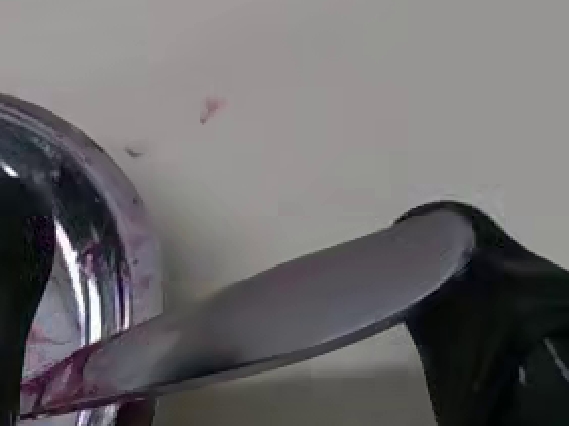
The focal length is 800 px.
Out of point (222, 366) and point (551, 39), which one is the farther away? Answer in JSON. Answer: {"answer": "point (551, 39)"}
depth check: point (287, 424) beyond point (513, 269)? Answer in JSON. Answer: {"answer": true}
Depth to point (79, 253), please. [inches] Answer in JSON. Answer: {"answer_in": 6.0}
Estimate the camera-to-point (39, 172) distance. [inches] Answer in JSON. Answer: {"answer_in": 6.4}
